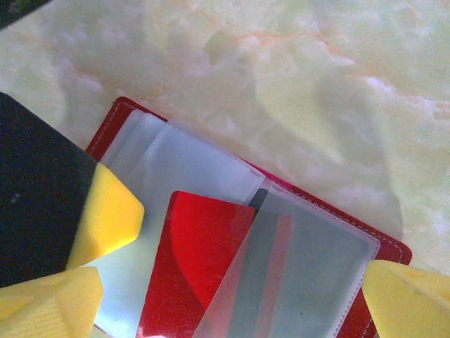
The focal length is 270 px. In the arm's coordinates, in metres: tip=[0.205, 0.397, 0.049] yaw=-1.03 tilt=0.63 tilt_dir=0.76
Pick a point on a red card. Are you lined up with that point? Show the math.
Red card: pixel (197, 261)
Where the gripper would land, going straight down: (241, 264)
Error right in the image ≈ -0.019 m
Error up in the image ≈ 0.002 m
Image right, in the arm's axes = (cos(yaw), sin(yaw)) = (cos(-1.03), sin(-1.03)) = (0.515, -0.857)
Image up, in the arm's axes = (-sin(yaw), cos(yaw)) = (0.857, 0.515)
Move = error right * image right + error up * image up = -0.019 * (0.515, -0.857) + 0.002 * (0.857, 0.515) = (-0.008, 0.017) m
New position = tip + move = (0.205, 0.397) + (-0.008, 0.017) = (0.197, 0.414) m
Length of the move = sqrt((-0.008)^2 + 0.017^2) = 0.019 m
Lined up (within 0.02 m)? 0.019 < 0.02, so yes
